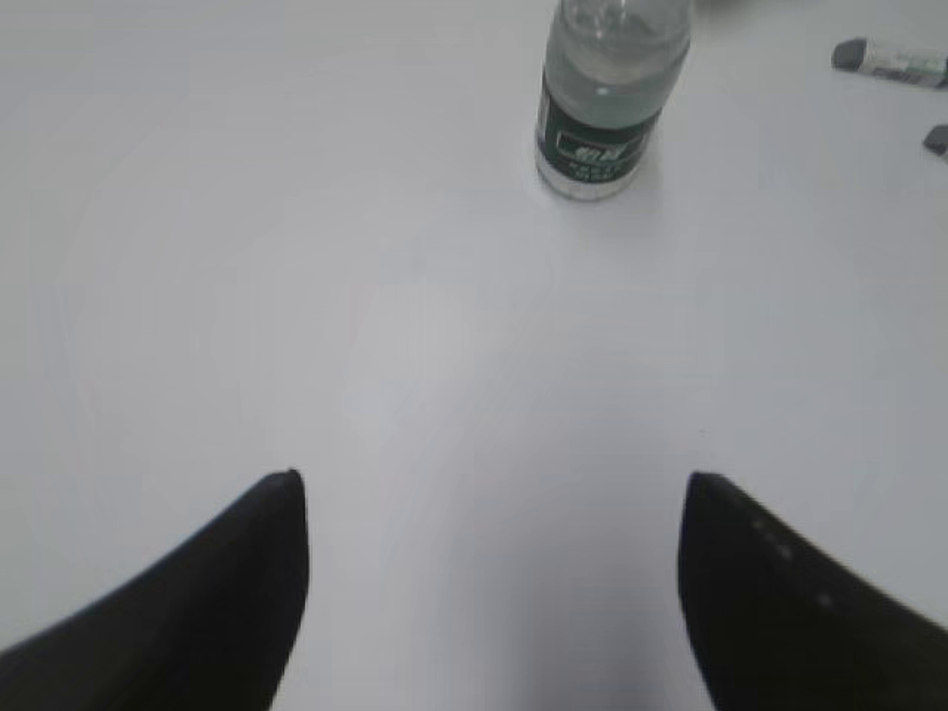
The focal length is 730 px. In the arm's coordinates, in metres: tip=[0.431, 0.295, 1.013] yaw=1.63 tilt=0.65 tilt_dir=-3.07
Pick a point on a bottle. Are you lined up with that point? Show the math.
Bottle: pixel (616, 52)
Where the gripper would land if lowered vertically: (484, 544)
Error right in the image ~ 0.051 m
Error up in the image ~ 0.191 m
Image right, in the arm's axes = (cos(yaw), sin(yaw)) = (cos(1.63), sin(1.63)) = (-0.059, 0.998)
Image up, in the arm's axes = (-sin(yaw), cos(yaw)) = (-0.998, -0.059)
Move = error right * image right + error up * image up = 0.051 * (-0.059, 0.998) + 0.191 * (-0.998, -0.059) = (-0.194, 0.040) m
Goal = tip + move = (0.431, 0.295) + (-0.194, 0.040) = (0.237, 0.335) m
Distance to move = sqrt((-0.194)**2 + 0.040**2) = 0.198 m
Lined up (within 0.02 m)? 0.198 >= 0.02, so no
